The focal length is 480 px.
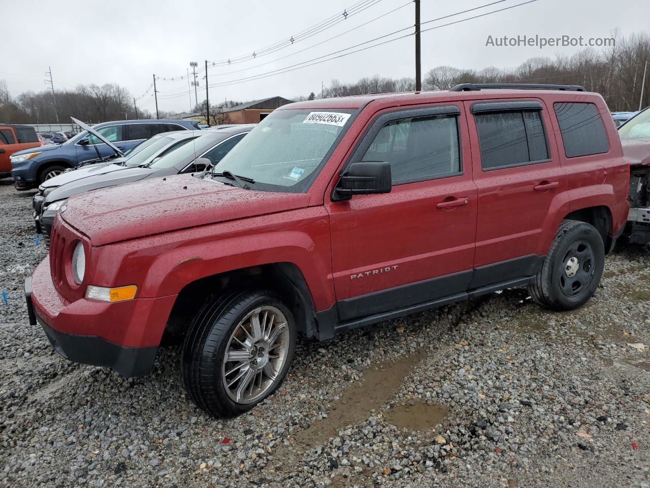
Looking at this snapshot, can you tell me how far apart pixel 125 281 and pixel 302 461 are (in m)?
1.36

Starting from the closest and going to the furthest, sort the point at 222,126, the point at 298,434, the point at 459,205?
1. the point at 298,434
2. the point at 459,205
3. the point at 222,126

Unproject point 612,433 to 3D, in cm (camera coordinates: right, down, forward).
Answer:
(169, 111, 280)

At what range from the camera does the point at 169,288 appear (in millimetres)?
2562

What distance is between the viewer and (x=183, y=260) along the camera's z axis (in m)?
2.58

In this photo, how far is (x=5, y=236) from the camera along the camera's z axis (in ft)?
27.4

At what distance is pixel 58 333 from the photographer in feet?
8.73

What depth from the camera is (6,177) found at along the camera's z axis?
16.3m

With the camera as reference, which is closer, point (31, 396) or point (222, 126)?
point (31, 396)

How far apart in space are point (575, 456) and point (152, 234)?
260cm

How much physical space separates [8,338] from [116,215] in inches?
88.3

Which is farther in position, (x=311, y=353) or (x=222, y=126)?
(x=222, y=126)

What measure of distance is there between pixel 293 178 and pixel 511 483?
7.06 feet

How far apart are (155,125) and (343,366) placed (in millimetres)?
10969

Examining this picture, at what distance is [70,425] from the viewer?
2936mm

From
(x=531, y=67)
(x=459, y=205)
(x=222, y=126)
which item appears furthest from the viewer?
(x=531, y=67)

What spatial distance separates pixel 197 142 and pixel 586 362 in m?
5.79

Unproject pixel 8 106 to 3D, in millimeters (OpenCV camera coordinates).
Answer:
(-46624, -20260, 70562)

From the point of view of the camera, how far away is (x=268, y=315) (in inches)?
120

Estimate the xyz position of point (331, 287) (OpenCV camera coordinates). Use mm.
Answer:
(45, 287, 3123)

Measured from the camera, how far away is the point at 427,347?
3.90 metres

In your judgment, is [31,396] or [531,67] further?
[531,67]

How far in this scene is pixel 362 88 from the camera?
52.2 metres
